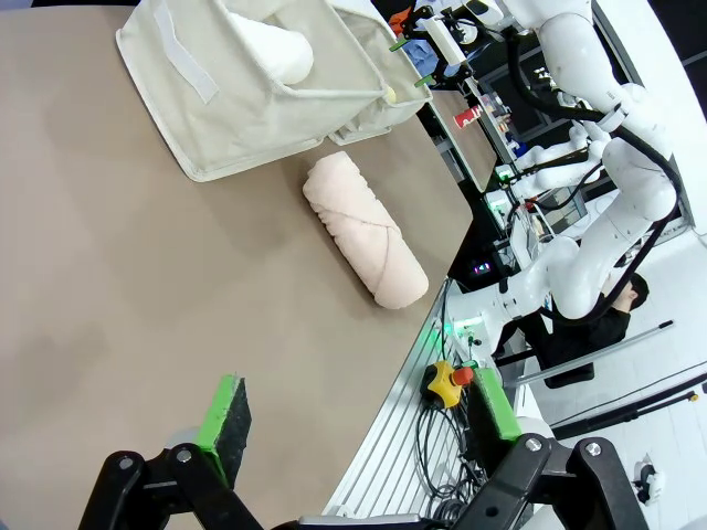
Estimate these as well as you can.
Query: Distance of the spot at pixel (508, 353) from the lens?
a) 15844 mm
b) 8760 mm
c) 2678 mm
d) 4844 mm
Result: c
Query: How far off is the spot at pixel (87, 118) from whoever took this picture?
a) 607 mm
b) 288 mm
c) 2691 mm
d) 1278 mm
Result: b
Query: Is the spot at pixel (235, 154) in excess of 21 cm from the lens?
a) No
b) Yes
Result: b
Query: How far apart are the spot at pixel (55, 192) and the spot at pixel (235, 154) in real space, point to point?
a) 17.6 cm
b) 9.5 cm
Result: a
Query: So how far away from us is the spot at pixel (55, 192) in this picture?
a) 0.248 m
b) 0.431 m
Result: a
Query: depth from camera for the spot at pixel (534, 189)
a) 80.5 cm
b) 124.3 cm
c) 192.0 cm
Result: c
